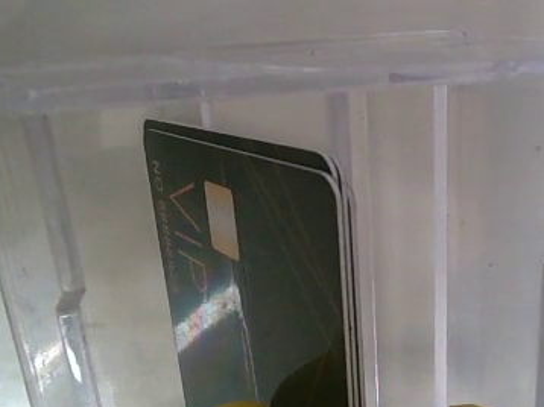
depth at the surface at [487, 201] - 5 inches
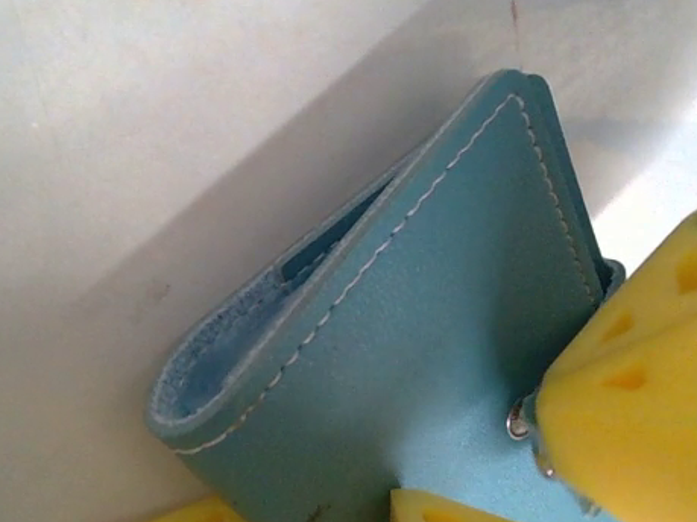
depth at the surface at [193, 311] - 3 inches
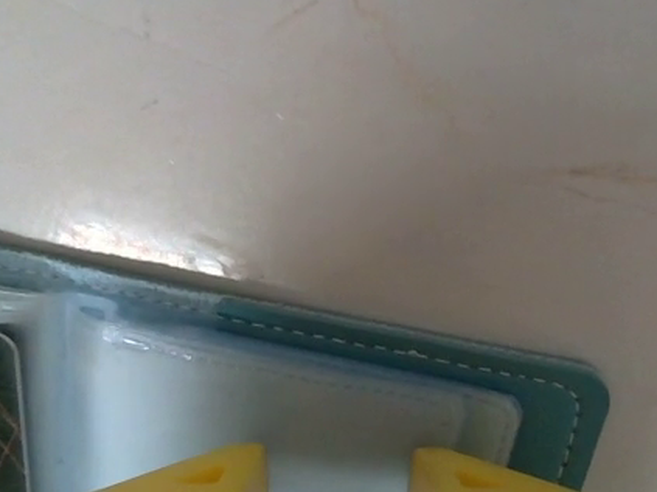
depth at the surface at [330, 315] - 4 inches
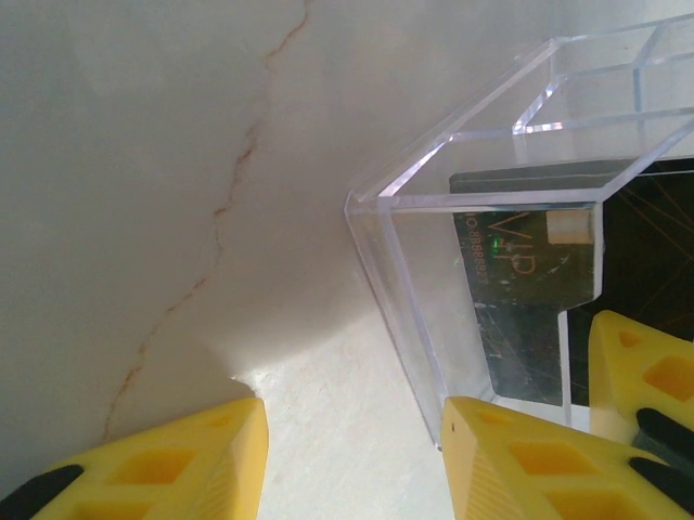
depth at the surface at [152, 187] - 3 inches
